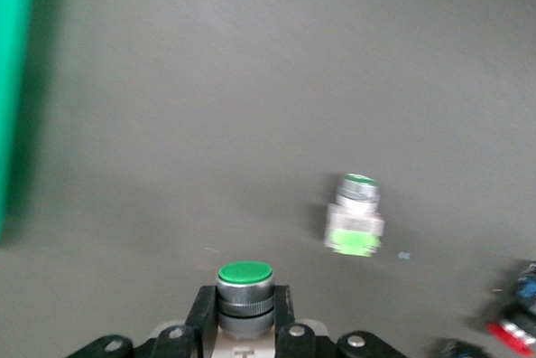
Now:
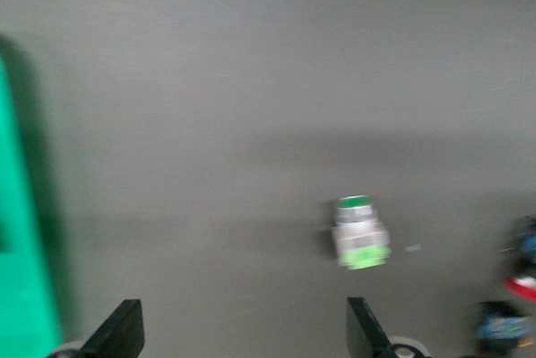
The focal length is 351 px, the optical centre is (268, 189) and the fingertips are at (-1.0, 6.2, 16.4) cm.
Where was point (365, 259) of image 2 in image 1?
[353, 245]
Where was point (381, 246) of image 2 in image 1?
[373, 236]
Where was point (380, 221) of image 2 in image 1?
[379, 213]
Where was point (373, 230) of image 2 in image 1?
[370, 216]
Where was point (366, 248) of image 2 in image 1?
[358, 232]
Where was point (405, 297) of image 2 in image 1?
[377, 305]
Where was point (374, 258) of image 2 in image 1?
[362, 247]
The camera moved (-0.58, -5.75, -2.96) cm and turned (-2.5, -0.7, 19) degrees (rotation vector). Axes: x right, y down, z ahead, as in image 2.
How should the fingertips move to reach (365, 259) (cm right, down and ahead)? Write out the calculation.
Same point in image 1: (353, 245)
Lens distortion: small
Corrected for the turn = (353, 245) rotated by (2.5, 0.7, -19) degrees = (368, 199)
Disparity in y = 199 − 259 = -60 px
Pixels from centre = 199 − 189 = 10 px
Depth = (focal length × move down − pixels from centre × move ahead) / disparity = (351 × (-5.75) − 10 × (-2.96)) / (-60) = (-2018.25 − (-29.6)) / (-60) = -1988.65 / (-60) = 33.1 cm
Right of the camera = (x − centre x) × depth / focal length = (365 − 268) × 33.1 / 351 = 9.1 cm
Down from the camera = (y − centre y) × depth / focal length = (259 − 189) × 33.1 / 351 = 6.6 cm
From the fingertips = (right, down, depth) − fingertips = (9.1, 6.6, 33.1) − (-1.0, 6.2, 16.4) = (10.1, 0.4, 16.7) cm
Between the fingers? no
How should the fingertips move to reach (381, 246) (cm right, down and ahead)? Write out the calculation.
Same point in image 1: (373, 236)
Lens distortion: small
Corrected for the turn = (373, 236) rotated by (2.5, 0.7, -19) degrees = (384, 184)
Disparity in y = 184 − 246 = -62 px
Pixels from centre = 184 − 189 = -5 px
Depth = (focal length × move down − pixels from centre × move ahead) / disparity = (351 × (-5.75) − (-5) × (-2.96)) / (-62) = (-2018.25 − 14.8) / (-62) = -2033.05 / (-62) = 32.8 cm
Right of the camera = (x − centre x) × depth / focal length = (381 − 268) × 32.8 / 351 = 10.6 cm
Down from the camera = (y − centre y) × depth / focal length = (246 − 189) × 32.8 / 351 = 5.3 cm
From the fingertips = (right, down, depth) − fingertips = (10.6, 5.3, 32.8) − (-1.0, 6.2, 16.4) = (11.6, -0.9, 16.4) cm
Between the fingers? no
